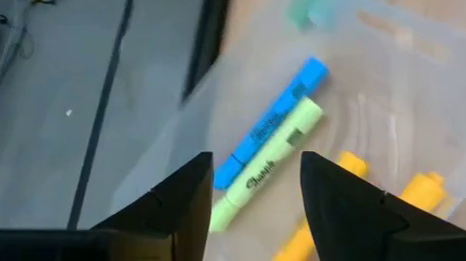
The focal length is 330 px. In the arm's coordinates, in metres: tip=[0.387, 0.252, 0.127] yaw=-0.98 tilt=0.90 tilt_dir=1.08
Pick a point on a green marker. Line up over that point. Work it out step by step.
Green marker: pixel (269, 164)
Where the gripper would land: (346, 207)
Gap right in the picture ≈ -0.045 m
Gap up in the picture ≈ 0.029 m
Picture right, in the arm's axes = (cos(yaw), sin(yaw)) = (cos(-0.98), sin(-0.98)) = (0.557, -0.830)
Picture up, in the arm's axes = (-sin(yaw), cos(yaw)) = (0.830, 0.557)
Move = gap right * picture right + gap up * picture up = -0.045 * (0.557, -0.830) + 0.029 * (0.830, 0.557) = (-0.001, 0.054) m
Target = tip + move = (0.387, 0.252) + (-0.001, 0.054) = (0.386, 0.306) m
Length of the move = sqrt((-0.001)^2 + 0.054^2) = 0.054 m
Lined up already (within 0.02 m)? 0.054 >= 0.02, so no
